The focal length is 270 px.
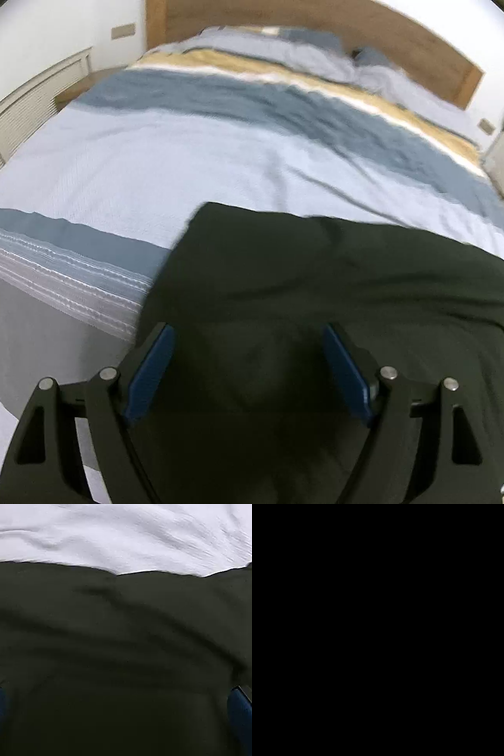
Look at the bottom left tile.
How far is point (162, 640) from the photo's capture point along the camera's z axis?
12.6 centimetres

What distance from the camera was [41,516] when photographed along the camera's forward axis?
31.5cm

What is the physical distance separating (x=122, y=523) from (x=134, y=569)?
6.9 centimetres

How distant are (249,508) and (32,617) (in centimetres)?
30.3

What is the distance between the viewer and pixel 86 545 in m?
0.287

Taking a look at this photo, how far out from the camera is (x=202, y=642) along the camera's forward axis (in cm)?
12.6

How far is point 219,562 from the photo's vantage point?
0.262 m

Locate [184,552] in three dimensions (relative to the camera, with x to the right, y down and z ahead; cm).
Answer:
(6.2, -8.1, 27.1)

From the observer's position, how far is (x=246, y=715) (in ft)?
0.308

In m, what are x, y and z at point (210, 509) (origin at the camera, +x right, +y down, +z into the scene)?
(0.106, -0.146, 0.293)

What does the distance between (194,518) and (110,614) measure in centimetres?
22.3

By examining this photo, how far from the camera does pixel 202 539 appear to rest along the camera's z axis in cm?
27.6

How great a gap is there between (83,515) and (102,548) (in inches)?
2.46

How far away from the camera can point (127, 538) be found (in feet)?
0.936

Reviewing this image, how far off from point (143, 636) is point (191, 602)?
0.029 m

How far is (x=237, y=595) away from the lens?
0.133 m

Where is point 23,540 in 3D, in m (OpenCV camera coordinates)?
(-0.127, -0.111, 0.302)
